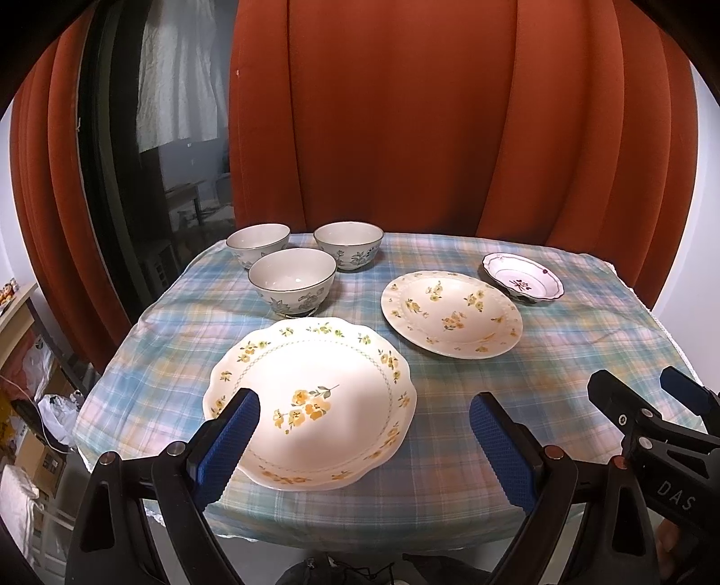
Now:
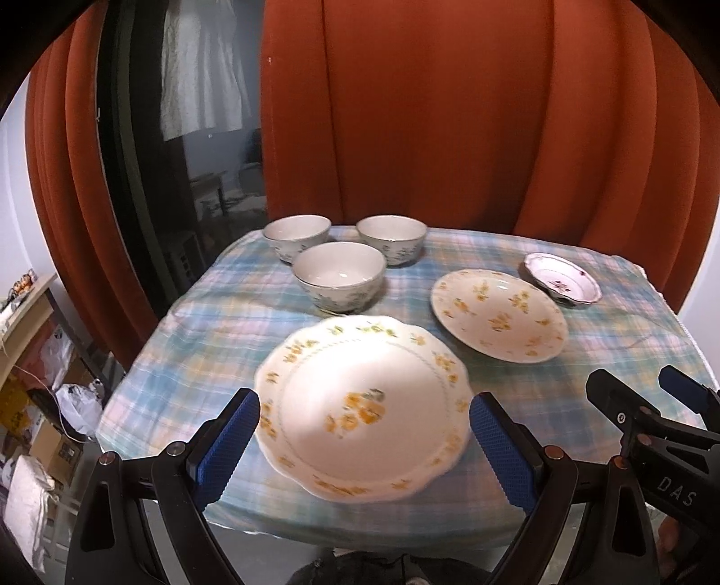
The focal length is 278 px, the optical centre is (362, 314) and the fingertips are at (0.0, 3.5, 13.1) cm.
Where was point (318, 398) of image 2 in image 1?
[268, 396]
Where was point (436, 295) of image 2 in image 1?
[386, 296]
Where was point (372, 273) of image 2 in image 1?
[323, 277]
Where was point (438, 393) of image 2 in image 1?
[382, 389]
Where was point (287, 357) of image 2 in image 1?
[241, 358]
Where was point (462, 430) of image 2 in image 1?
[402, 424]
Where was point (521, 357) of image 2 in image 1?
[471, 353]
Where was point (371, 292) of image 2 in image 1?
[322, 295]
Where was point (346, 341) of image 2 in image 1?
[297, 341]
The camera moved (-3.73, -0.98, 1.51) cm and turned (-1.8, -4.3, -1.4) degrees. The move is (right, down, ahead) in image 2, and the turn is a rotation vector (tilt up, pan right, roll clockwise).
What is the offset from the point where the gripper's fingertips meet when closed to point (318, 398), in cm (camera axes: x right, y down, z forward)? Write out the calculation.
Same point in image 1: (268, 396)
Lens distortion: too large to triangulate
Depth: about 27.6 cm
Right of the camera: about -4.5 cm
Down from the camera: about 8.8 cm
From the fingertips = (right, down, depth) - fingertips = (-4.5, 8.8, 27.6) - (0.0, 3.5, 13.1) = (-4.5, 5.3, 14.5) cm
Would the fingertips close on that exact spot? no
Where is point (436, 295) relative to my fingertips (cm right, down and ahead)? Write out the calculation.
Same point in image 1: (386, 296)
Lens distortion: too large to triangulate
Depth: about 36.9 cm
Right of the camera: about 10.2 cm
Down from the camera: about -2.6 cm
From the fingertips = (right, down, depth) - fingertips = (10.2, -2.6, 36.9) - (0.0, 3.5, 13.1) = (10.2, -6.1, 23.8) cm
Would the fingertips close on that exact spot? no
